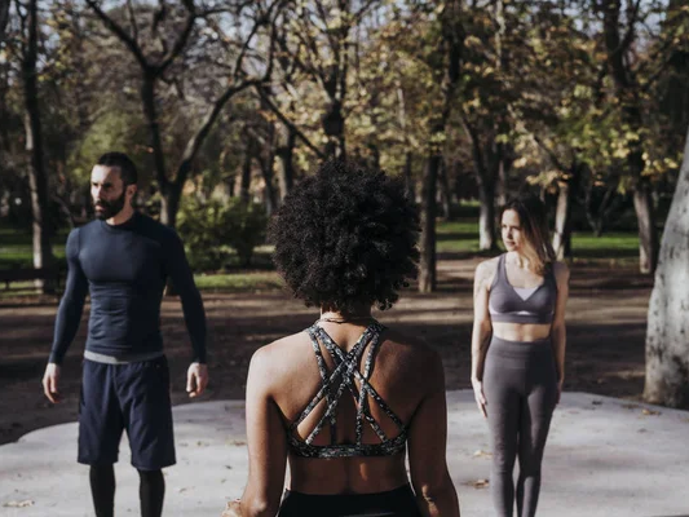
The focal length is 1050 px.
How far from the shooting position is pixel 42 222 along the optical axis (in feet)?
75.2

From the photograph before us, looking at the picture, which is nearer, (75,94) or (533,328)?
(533,328)

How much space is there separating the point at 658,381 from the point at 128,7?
16.5 meters

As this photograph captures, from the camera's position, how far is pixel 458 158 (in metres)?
60.2

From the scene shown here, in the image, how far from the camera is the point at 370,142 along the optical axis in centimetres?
2565

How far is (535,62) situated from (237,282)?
926 cm

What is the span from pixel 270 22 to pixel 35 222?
22.2ft

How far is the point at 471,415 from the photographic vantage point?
30.1 ft

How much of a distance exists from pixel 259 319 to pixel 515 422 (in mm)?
13829

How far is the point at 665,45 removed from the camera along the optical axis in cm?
2230

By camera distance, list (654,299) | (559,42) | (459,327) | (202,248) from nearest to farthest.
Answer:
(654,299) → (459,327) → (559,42) → (202,248)

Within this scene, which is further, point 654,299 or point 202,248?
point 202,248

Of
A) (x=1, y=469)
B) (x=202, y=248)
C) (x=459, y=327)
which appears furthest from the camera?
(x=202, y=248)

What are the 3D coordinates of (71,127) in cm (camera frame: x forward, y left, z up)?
(4348, 1126, 542)

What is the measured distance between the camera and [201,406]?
9.73 m

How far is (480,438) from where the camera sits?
8.24 m

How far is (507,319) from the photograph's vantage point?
5.42m

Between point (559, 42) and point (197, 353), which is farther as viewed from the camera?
point (559, 42)

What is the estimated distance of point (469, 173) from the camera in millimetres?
76606

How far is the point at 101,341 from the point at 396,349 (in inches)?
112

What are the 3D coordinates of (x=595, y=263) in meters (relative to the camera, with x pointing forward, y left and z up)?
(31.99, -7.65, -0.14)

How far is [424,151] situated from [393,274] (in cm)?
2093

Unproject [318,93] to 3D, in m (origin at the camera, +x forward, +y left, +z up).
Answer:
(31.13, 0.77, 4.88)
